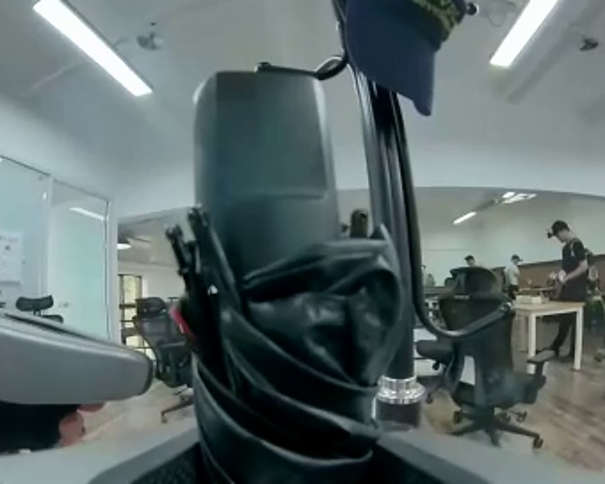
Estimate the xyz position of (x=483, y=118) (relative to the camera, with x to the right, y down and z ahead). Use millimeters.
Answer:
(2336, -1676, 3072)

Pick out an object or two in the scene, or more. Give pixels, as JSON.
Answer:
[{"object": "umbrella", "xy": [285, 314]}]

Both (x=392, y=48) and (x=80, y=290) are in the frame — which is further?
(x=80, y=290)

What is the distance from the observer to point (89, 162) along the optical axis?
2834mm

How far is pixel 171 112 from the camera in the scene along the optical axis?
286.9 cm

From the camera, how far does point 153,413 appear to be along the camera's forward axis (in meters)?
1.908

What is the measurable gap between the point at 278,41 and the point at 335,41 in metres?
0.521

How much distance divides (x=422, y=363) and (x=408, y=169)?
9.666 feet

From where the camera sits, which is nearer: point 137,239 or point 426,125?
point 426,125

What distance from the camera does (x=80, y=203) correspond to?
2.777m

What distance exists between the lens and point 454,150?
3087mm

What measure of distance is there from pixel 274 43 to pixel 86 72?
5.883ft

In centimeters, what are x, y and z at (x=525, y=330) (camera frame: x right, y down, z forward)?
(269.1, 95.1, 256.9)

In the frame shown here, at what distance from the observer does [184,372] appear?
1946 mm

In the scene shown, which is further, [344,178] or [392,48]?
[344,178]

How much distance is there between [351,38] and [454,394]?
1.759 m

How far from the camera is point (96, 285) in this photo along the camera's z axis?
2939mm

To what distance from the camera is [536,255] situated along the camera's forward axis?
3.815m
